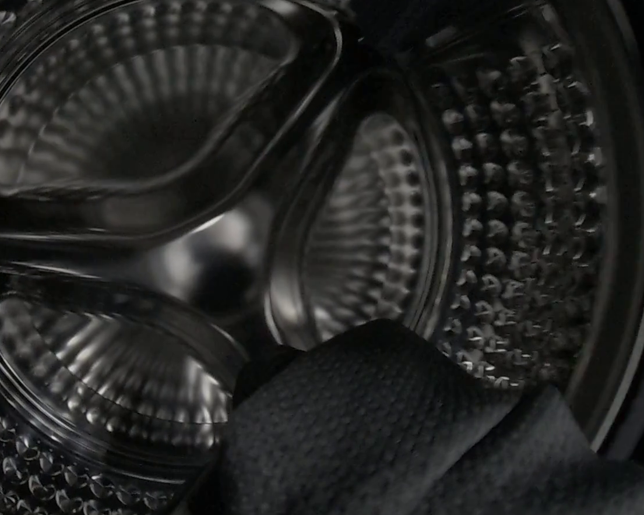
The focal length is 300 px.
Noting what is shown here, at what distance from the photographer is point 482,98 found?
232mm

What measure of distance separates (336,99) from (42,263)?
28.5 centimetres

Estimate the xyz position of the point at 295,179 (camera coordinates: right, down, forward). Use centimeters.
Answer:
(-2.0, -6.2, 23.4)

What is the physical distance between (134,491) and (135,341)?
0.159 m

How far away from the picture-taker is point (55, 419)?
0.205m

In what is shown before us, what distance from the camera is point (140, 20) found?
0.598 ft

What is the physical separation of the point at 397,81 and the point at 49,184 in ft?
1.086

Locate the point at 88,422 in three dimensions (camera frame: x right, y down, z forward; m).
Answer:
(-0.228, 0.169, 0.225)

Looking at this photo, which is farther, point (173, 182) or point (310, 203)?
point (310, 203)

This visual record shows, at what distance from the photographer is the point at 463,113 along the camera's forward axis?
0.258 metres

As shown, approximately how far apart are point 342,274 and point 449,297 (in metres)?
0.129

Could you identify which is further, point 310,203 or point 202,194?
point 310,203

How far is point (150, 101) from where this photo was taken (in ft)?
0.664

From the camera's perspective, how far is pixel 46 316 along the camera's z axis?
195 millimetres

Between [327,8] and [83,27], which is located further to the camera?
[327,8]

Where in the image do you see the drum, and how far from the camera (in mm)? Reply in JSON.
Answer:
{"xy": [127, 96], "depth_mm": 197}

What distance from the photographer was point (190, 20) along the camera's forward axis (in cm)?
19.9

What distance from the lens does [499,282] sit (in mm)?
275
